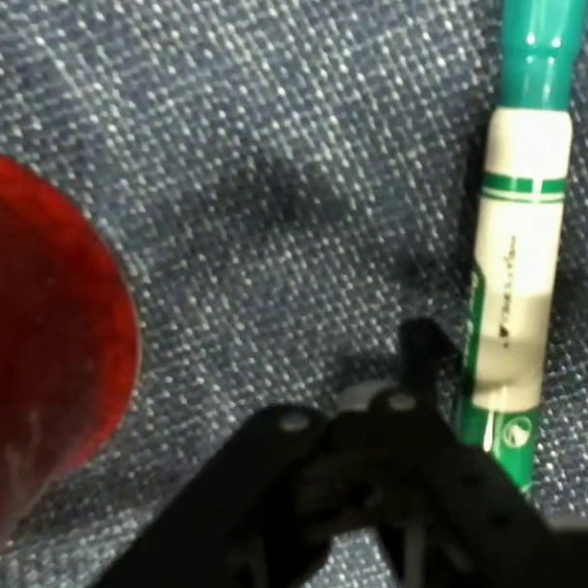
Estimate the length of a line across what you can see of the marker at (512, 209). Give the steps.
Real size ≈ 1.7 cm
Edge pixels: (478, 205), (562, 215)
Size in the image = √((562 - 478)² + (215 - 205)²) = 85 px
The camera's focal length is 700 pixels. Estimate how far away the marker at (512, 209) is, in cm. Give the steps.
Depth = focal length × real size / size in the image = 700 × 1.7 / 85 = 14.0 cm
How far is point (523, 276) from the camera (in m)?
0.147
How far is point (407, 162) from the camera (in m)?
0.149
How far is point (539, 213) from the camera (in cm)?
14.3
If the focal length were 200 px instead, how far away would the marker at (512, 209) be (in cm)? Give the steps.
Depth = focal length × real size / size in the image = 200 × 1.7 / 85 = 4.0 cm
